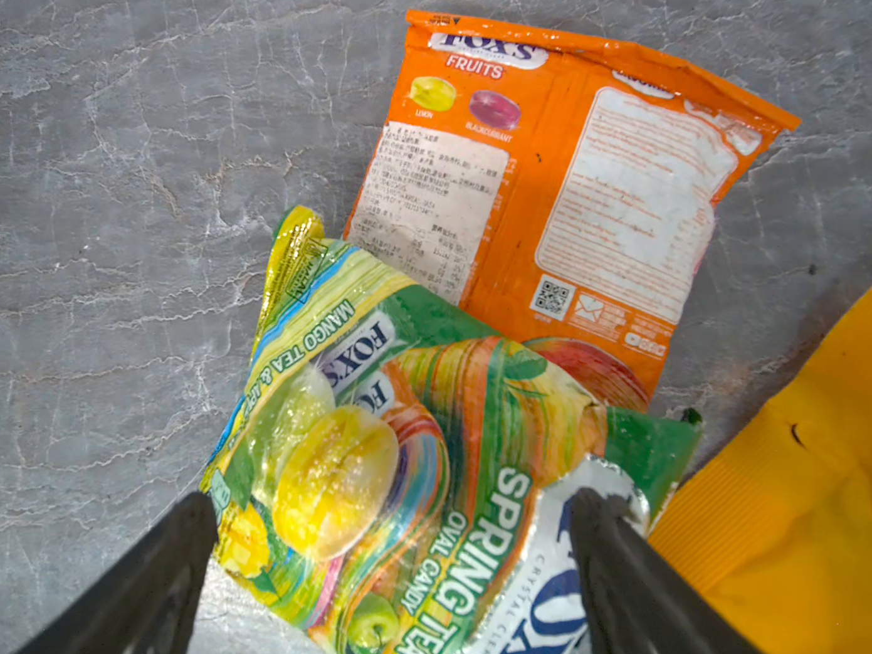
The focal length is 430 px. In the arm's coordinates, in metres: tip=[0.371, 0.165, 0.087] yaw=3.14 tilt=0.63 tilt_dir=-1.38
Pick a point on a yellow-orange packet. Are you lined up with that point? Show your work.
Yellow-orange packet: pixel (816, 531)
Where the gripper would land if it went straight down: (394, 483)
Offset right in the picture ~ 0.125 m
Offset up in the picture ~ -0.019 m
Picture right, in the arm's axes = (cos(yaw), sin(yaw)) = (cos(3.14), sin(3.14)) = (-1.000, 0.002)
Picture up, in the arm's axes = (-sin(yaw), cos(yaw)) = (-0.002, -1.000)
Move = offset right * picture right + offset up * picture up = 0.125 * (-1.000, 0.002) + (-0.019) * (-0.002, -1.000) = (-0.125, 0.019) m
New position = tip + move = (0.371, 0.165) + (-0.125, 0.019) = (0.246, 0.184) m
Distance to move = sqrt((-0.125)**2 + 0.019**2) = 0.126 m
Lined up (within 0.02 m)? 0.126 >= 0.02, so no
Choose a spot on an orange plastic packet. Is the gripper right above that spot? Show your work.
Orange plastic packet: pixel (565, 152)
Where the gripper would land if it went straight down: (394, 483)
Offset right in the picture ~ 0.057 m
Offset up in the picture ~ 0.094 m
Picture right, in the arm's axes = (cos(yaw), sin(yaw)) = (cos(3.14), sin(3.14)) = (-1.000, 0.002)
Picture up, in the arm's axes = (-sin(yaw), cos(yaw)) = (-0.002, -1.000)
Move = offset right * picture right + offset up * picture up = 0.057 * (-1.000, 0.002) + 0.094 * (-0.002, -1.000) = (-0.057, -0.094) m
New position = tip + move = (0.371, 0.165) + (-0.057, -0.094) = (0.314, 0.071) m
Distance to move = sqrt((-0.057)**2 + (-0.094)**2) = 0.110 m
Lined up (within 0.02 m)? 0.110 >= 0.02, so no
